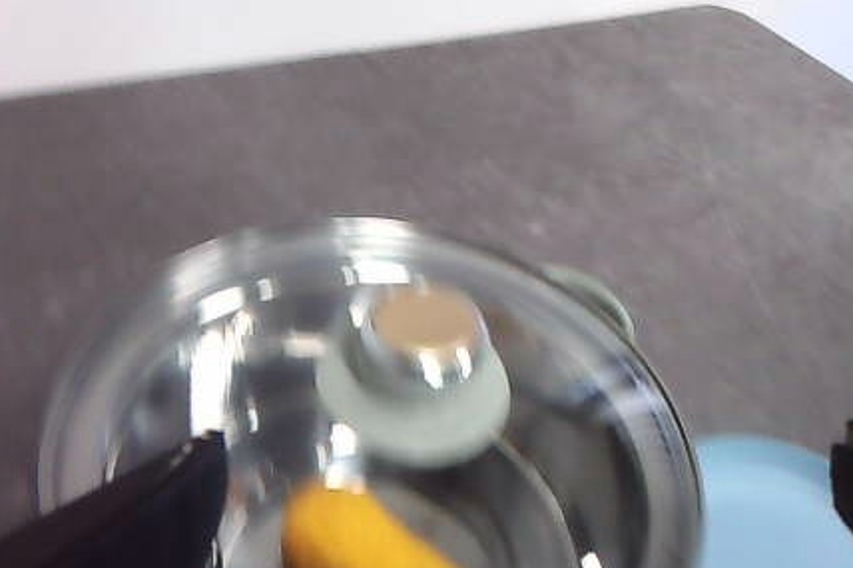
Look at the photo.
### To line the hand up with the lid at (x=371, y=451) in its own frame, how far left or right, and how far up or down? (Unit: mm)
59 millimetres to the left; 104 millimetres down

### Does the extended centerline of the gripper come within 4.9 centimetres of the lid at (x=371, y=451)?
no

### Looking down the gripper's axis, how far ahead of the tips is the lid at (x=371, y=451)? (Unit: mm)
170 millimetres

